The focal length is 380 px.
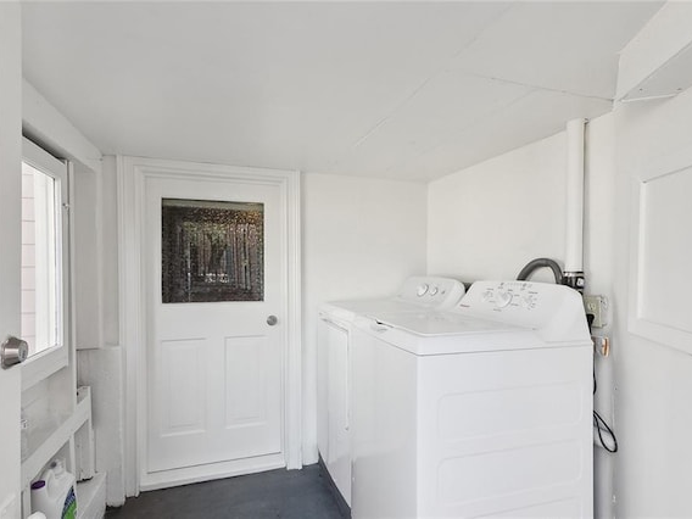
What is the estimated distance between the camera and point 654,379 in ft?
3.81

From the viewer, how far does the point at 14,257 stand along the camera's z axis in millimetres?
848

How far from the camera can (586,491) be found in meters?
1.37

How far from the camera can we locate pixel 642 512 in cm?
122

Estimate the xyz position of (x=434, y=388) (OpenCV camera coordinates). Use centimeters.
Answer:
(28, 41, 121)

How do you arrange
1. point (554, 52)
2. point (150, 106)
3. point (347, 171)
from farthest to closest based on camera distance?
1. point (347, 171)
2. point (150, 106)
3. point (554, 52)

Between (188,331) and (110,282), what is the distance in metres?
0.52

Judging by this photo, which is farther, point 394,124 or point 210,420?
point 210,420

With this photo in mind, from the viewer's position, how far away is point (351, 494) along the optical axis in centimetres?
185

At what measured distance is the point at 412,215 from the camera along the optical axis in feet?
9.07

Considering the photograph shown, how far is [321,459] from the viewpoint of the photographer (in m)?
2.47

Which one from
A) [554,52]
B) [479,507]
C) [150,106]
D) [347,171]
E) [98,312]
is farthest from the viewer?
[347,171]

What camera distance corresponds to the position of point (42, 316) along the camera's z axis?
1.58 m

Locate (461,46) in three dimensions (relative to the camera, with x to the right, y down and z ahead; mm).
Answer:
(317, -584, 1034)

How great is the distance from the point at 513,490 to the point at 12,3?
190 centimetres

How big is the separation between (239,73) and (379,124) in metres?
0.65

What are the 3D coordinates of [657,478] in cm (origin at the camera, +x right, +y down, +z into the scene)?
(97, 68, 116)

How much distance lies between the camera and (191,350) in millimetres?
2389

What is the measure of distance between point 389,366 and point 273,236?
1.41 m

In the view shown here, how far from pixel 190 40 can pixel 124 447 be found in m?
2.19

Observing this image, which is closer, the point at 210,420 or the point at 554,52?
the point at 554,52

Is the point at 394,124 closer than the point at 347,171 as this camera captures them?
Yes

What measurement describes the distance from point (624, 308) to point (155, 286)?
7.75 ft
